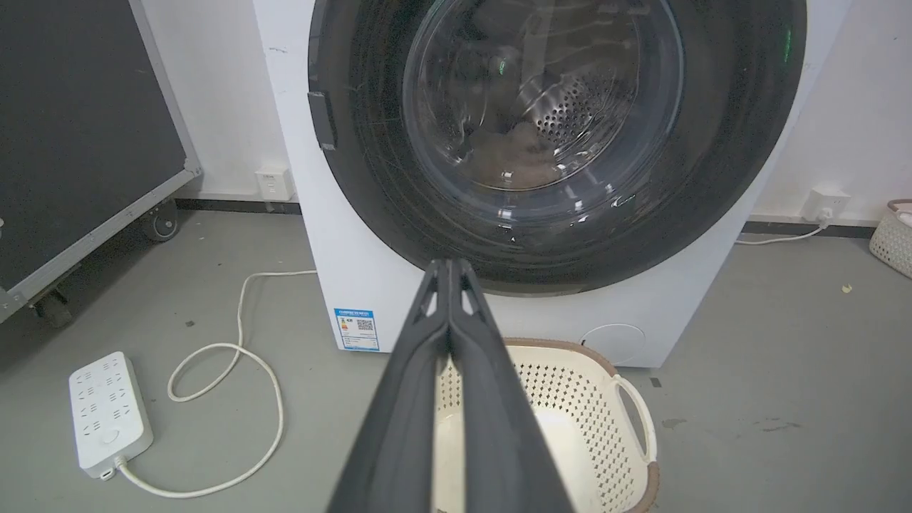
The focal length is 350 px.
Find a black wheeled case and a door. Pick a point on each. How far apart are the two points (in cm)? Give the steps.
Black wheeled case: at (78, 142), depth ~ 69.5 cm
Door: at (399, 206), depth ~ 43.9 cm
Difference across the image ~ 75.9 cm
Depth difference = 69.5 - 43.9 = 25.6 cm
Straight-line distance = sqrt(difference across the image**2 + depth difference**2) = sqrt(75.9**2 + 25.6**2) = 80.1 cm
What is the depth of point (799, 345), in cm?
70.7
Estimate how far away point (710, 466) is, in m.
0.524
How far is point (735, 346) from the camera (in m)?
0.710
